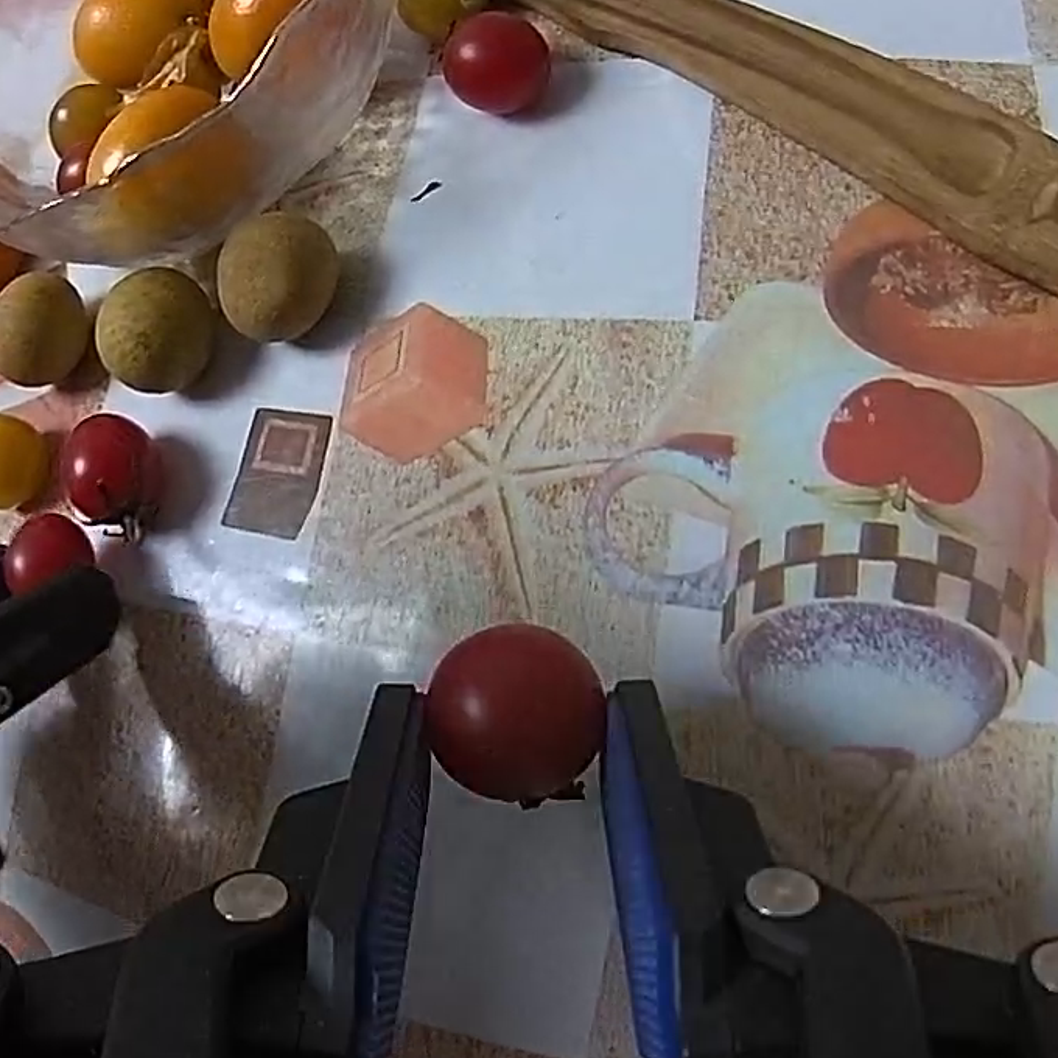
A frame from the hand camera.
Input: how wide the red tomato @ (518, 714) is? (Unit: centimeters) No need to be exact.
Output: 2
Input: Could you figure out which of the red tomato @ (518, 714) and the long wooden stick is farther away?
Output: long wooden stick
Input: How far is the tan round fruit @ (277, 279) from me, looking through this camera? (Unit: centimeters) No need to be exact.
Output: 18
